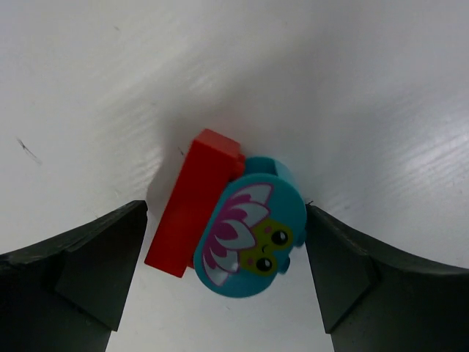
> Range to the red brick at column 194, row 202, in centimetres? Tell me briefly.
Depth: 12.4 cm.
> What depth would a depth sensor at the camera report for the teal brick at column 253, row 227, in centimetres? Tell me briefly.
12.4 cm, roughly.
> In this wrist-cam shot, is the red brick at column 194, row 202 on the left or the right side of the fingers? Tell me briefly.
The red brick at column 194, row 202? left.
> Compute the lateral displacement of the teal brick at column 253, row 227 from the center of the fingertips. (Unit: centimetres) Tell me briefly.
Something like 1.4 cm to the right.
